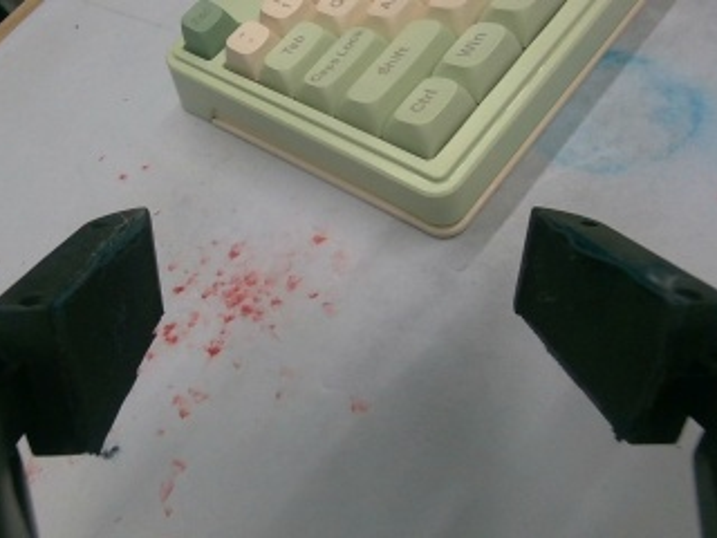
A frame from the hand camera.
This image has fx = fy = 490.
(1) what depth is point [7, 465] at
A. 92 millimeters
B. 48 millimeters
C. 175 millimeters
D. 333 millimeters
Solution: B. 48 millimeters
(2) ok so point [193, 256] and point [70, 512], which one is further away from the camera in this shot
A. point [70, 512]
B. point [193, 256]
Solution: B. point [193, 256]
(3) Length of the straight line joining point [7, 465] and point [106, 153]?
A. 66 millimeters
B. 210 millimeters
C. 118 millimeters
D. 37 millimeters
Solution: B. 210 millimeters
(4) Tell me if point [106, 153] is farther away than point [180, 70].
A. No
B. Yes
Solution: B. Yes
(5) depth from camera for point [187, 144]
A. 314 millimeters
B. 209 millimeters
C. 139 millimeters
Solution: B. 209 millimeters
(6) the depth at point [402, 261]?
A. 263 millimeters
B. 151 millimeters
Solution: B. 151 millimeters
